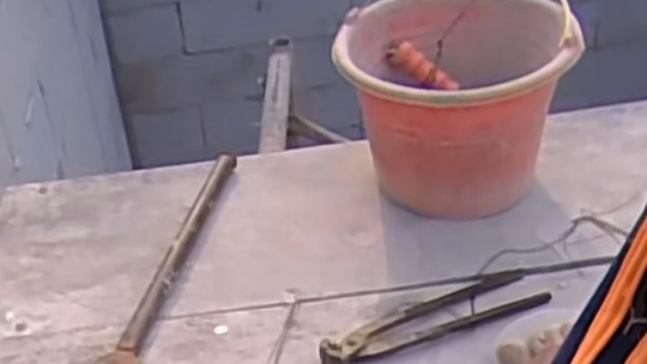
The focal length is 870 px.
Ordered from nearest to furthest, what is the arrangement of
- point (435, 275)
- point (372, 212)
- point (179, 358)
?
point (179, 358) → point (435, 275) → point (372, 212)

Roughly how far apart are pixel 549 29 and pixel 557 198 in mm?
204

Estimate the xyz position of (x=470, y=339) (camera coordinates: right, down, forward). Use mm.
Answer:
(143, 154, 873)

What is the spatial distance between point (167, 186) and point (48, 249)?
0.175 metres

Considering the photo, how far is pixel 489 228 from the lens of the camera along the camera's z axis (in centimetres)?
102.8

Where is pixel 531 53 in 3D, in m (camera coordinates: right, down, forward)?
(0.253, -0.157, 1.084)

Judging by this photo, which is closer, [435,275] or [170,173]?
[435,275]

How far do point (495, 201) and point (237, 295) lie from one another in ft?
1.065

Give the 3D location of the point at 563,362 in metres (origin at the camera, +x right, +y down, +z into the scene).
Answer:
(0.090, 0.068, 0.337)

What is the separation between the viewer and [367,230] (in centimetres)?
104.7

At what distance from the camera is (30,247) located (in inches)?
41.36

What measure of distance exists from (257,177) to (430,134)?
288 millimetres

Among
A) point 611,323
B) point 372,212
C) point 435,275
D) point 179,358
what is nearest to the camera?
point 611,323

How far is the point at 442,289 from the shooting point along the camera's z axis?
944 millimetres

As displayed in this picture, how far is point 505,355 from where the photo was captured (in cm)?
81.5

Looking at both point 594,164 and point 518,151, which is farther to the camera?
point 594,164

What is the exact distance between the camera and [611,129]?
1.210 meters

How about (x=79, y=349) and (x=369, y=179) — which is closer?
(x=79, y=349)

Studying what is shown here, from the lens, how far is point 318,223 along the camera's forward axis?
3.493 ft

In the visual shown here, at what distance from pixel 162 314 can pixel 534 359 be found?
1.248 ft

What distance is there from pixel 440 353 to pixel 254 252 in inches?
10.55

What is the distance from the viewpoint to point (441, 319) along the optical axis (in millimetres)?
894

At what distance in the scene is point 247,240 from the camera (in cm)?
104.6
